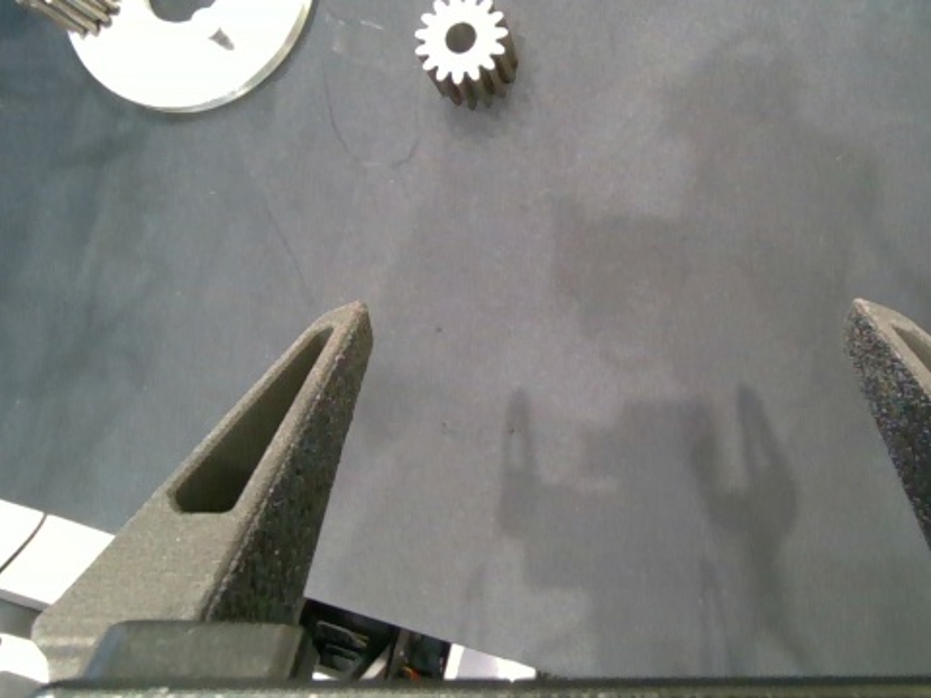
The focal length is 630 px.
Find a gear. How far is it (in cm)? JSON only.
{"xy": [466, 49], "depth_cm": 28.6}
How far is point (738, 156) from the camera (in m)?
0.284
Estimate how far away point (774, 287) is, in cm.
27.8
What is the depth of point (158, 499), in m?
0.079
